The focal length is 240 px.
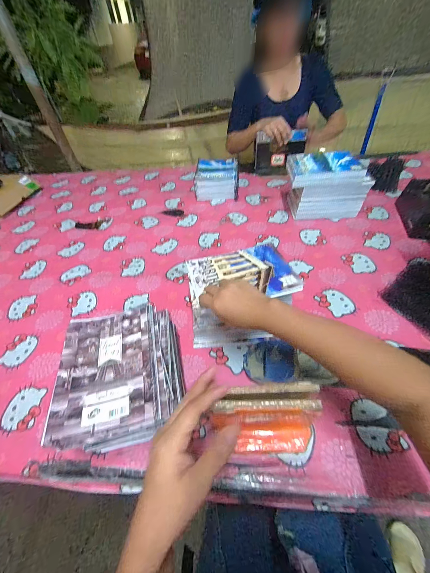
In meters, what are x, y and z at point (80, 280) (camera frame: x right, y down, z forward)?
(-0.392, -0.018, 0.698)

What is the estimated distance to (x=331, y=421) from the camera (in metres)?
0.40

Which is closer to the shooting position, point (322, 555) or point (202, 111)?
point (322, 555)

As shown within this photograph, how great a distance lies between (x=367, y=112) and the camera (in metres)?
1.47

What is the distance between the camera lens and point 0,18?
1024 mm

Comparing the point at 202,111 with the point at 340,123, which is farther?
the point at 202,111

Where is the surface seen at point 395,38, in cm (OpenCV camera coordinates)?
(94.7, -130.4, 126.1)

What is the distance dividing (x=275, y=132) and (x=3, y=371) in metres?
1.16

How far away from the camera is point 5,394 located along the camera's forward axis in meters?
0.48

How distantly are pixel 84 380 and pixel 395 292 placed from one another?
2.197 ft

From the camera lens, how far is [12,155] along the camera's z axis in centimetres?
167.5

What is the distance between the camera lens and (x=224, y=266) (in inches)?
20.35

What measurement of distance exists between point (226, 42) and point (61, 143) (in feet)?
3.58

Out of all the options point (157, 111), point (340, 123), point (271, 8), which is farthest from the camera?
point (157, 111)

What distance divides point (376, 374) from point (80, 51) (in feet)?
9.20

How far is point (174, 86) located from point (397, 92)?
52.78 inches

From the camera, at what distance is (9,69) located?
168.7cm

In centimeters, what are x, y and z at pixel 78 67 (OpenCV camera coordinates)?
(-108.4, -174.2, 190.6)

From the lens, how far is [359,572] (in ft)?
1.22

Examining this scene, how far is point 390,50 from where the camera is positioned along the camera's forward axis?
4.240 ft

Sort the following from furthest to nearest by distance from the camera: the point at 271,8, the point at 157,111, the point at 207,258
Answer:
the point at 157,111 > the point at 271,8 > the point at 207,258

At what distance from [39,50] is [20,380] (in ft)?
7.74

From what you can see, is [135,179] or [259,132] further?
[135,179]
